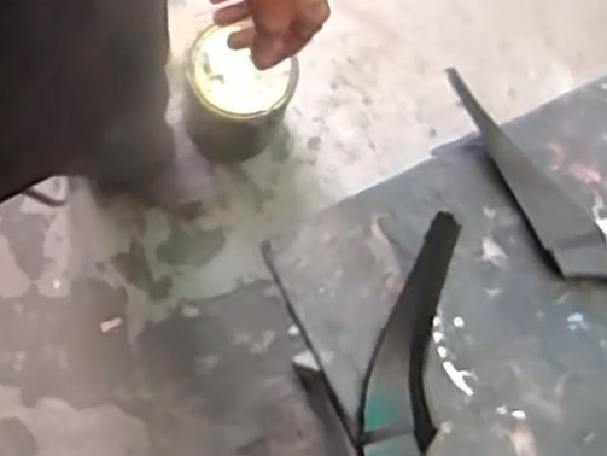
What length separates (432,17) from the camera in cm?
143.4

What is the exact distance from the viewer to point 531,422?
0.730 meters

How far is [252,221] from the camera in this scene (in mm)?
1334

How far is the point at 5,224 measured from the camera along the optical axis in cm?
128.5

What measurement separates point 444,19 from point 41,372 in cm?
86.3

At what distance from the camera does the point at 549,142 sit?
31.04 inches

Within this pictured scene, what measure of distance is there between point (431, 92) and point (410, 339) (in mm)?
771

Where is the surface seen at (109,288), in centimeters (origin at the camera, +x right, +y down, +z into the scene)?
(-30.1, 9.4, 130.0)

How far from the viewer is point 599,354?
2.461 ft

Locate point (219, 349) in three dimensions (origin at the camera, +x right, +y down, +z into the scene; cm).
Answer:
(-13.0, 18.0, 129.0)

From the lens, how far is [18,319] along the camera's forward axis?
4.146 ft

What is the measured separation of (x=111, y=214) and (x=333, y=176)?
1.168 feet

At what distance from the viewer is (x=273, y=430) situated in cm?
126.5

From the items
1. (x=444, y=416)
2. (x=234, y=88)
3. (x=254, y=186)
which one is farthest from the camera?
(x=254, y=186)

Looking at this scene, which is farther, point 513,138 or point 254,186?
point 254,186

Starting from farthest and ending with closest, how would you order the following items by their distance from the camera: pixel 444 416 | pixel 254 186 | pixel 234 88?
pixel 254 186 > pixel 234 88 > pixel 444 416

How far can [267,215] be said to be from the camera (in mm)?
1339

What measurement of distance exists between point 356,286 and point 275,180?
640mm

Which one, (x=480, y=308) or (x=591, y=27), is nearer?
(x=480, y=308)

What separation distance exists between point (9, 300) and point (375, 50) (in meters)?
0.717

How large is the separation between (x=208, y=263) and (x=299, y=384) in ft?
0.733

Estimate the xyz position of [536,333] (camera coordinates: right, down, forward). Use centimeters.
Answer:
(19.0, 8.6, 74.6)
